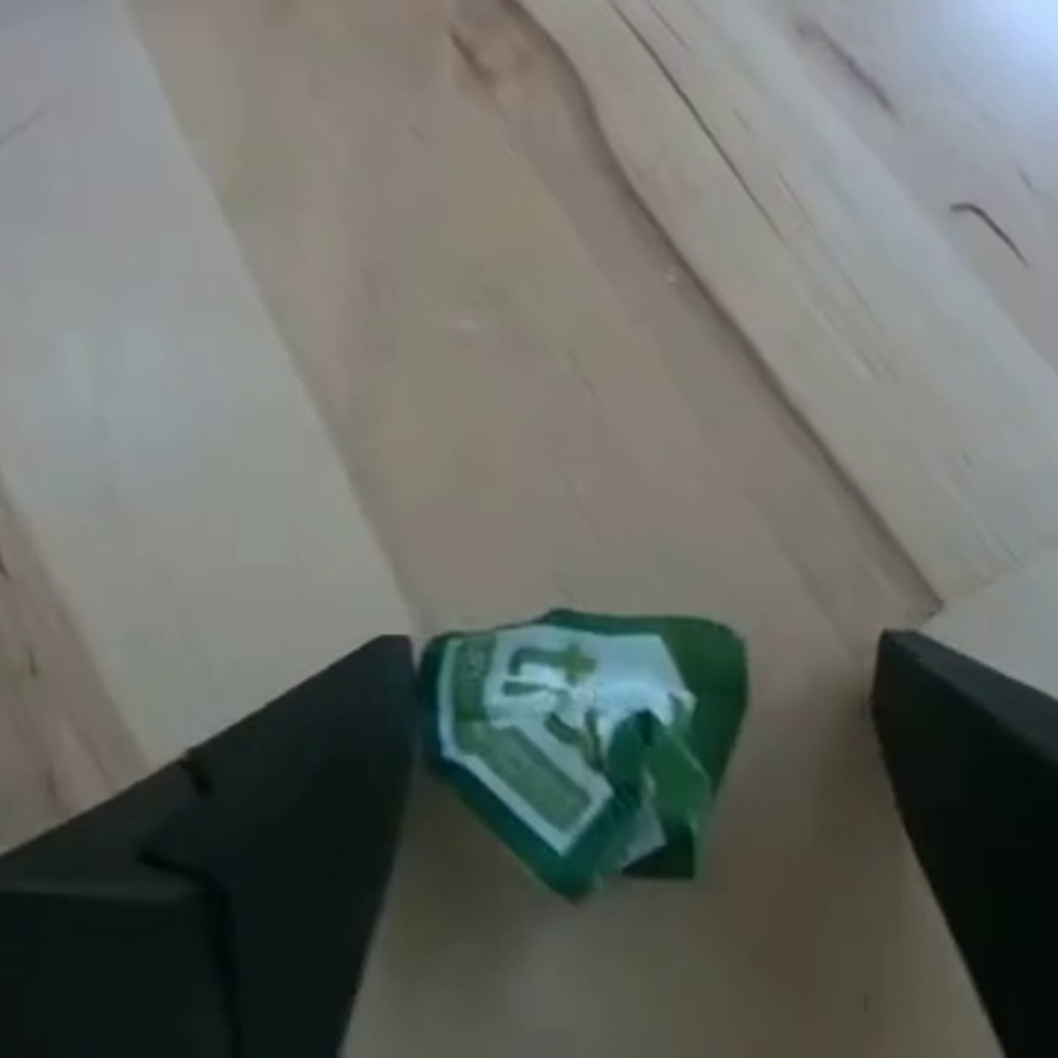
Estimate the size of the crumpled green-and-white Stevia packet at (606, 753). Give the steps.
Actual size ≈ 2.9 cm
Endpoints: (427, 753), (730, 753)
Size in the image = 730 - 427 = 303 px
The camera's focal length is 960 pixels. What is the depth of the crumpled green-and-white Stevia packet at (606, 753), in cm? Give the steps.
Distance = focal length * actual size / size in the image = 960 * 2.9 / 303 = 9.2 cm
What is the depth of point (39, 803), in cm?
11.0
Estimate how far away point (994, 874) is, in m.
0.08
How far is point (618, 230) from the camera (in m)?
0.13
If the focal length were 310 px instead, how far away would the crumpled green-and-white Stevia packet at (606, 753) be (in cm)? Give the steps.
Distance = focal length * actual size / size in the image = 310 * 2.9 / 303 = 3.0 cm
